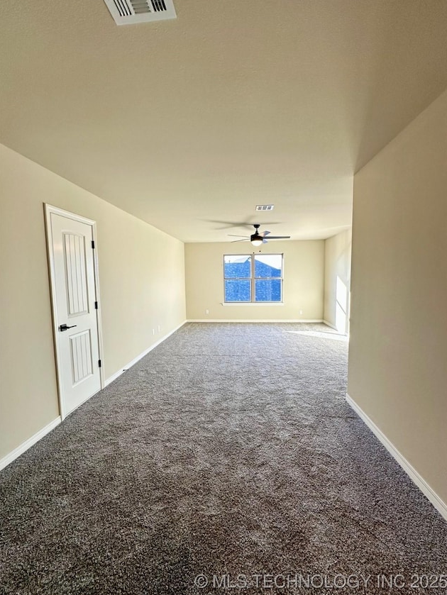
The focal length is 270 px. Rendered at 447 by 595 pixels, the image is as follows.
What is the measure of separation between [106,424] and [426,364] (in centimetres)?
285

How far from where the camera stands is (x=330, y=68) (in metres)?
1.41

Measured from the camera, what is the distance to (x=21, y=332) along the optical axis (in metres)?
2.35

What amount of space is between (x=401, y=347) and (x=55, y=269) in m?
3.24

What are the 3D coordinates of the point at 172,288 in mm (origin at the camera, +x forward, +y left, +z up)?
(7140, 1350, 246)

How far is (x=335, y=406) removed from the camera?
2998mm

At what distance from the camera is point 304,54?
1.32m

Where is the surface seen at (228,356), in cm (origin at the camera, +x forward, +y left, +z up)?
(495, -10, -109)

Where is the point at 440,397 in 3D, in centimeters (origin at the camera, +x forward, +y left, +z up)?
(166, -135, -62)

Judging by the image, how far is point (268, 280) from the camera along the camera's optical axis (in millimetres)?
8327

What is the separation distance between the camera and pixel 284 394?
3325 millimetres

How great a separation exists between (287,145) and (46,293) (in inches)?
103

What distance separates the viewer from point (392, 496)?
1.78 m

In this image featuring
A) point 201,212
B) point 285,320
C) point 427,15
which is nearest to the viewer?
point 427,15

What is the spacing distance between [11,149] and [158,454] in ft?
9.17

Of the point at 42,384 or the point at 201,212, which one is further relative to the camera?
the point at 201,212

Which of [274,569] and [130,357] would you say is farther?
[130,357]

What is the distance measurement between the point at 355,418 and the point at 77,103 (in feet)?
11.5

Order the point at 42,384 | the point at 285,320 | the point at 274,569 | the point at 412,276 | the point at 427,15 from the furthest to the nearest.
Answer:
the point at 285,320 > the point at 42,384 > the point at 412,276 > the point at 274,569 > the point at 427,15

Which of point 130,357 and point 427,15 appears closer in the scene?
point 427,15

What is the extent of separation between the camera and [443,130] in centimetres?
161

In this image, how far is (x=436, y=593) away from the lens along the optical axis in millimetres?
1241

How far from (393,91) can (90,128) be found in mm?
1997
